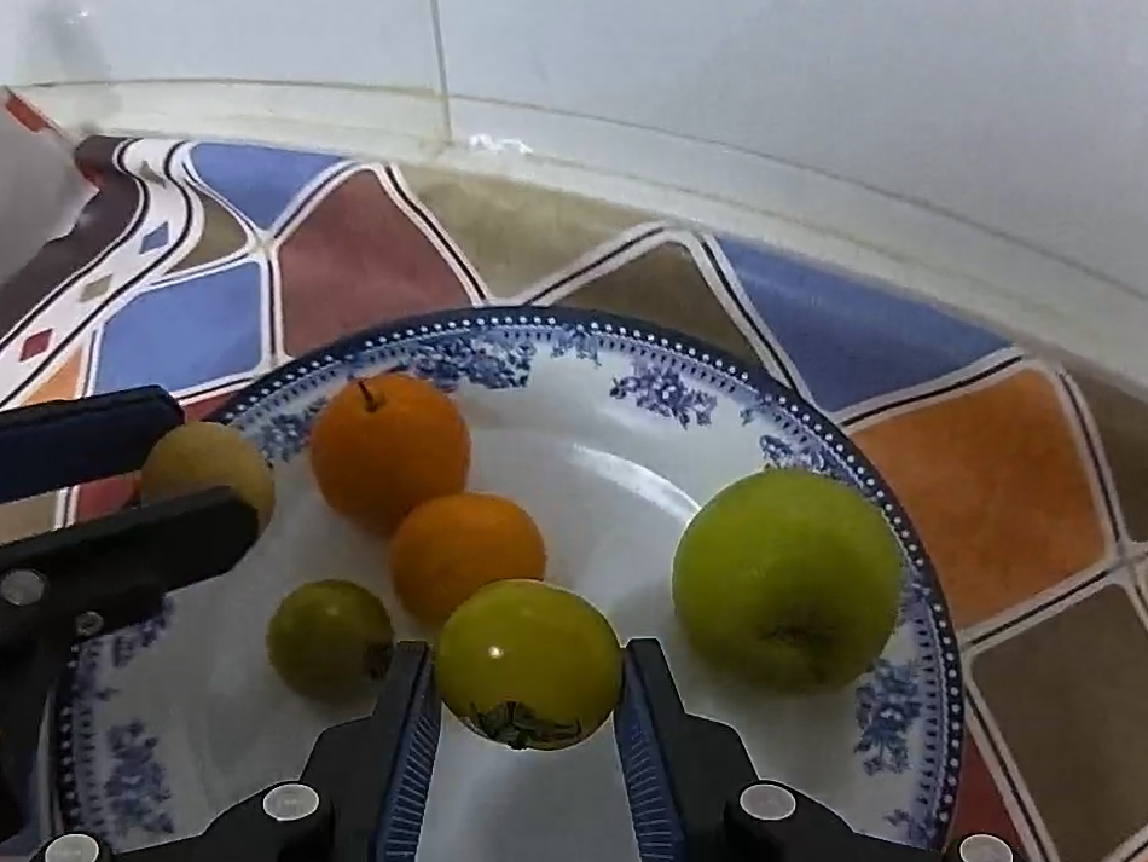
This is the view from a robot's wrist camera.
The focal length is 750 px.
Query: Does the green apple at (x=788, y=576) appear somewhere other than left of the photo's centre?
Result: Yes.
Query: Should the operator aim the camera further right or left to push the green apple out of the frame sooner?
Result: Left.
